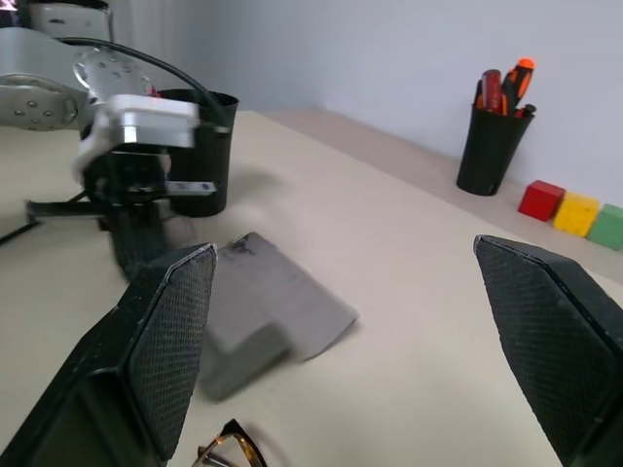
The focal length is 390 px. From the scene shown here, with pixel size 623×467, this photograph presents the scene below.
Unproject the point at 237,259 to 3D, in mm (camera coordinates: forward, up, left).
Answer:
(338, -23, 62)

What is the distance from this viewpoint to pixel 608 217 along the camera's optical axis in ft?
1.517

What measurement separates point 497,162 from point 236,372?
0.481 meters

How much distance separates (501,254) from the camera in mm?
89

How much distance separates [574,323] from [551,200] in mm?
525

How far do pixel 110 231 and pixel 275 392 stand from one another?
0.498 feet

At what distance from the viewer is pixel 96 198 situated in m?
0.262

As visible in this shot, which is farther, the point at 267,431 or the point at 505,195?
the point at 505,195

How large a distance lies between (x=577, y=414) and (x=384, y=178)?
20.69 inches

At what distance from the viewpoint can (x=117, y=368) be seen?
0.056 metres

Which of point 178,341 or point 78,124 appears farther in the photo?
point 78,124

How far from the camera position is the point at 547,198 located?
508mm

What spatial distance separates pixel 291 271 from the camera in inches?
13.20

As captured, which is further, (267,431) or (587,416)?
(267,431)

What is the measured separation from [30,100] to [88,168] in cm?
6.0

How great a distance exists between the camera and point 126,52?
0.294 metres

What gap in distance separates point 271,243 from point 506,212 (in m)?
0.351

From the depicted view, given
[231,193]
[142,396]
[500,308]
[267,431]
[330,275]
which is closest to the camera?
[142,396]

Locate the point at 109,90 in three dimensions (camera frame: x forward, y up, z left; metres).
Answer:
(0.266, 0.100, 0.139)

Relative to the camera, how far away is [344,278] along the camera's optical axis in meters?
0.338

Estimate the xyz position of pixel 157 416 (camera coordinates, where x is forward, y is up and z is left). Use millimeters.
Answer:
(65, -31, 26)

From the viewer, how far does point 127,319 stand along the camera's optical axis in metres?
0.064

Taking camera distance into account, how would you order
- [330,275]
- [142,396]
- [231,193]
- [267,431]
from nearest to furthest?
[142,396], [267,431], [330,275], [231,193]
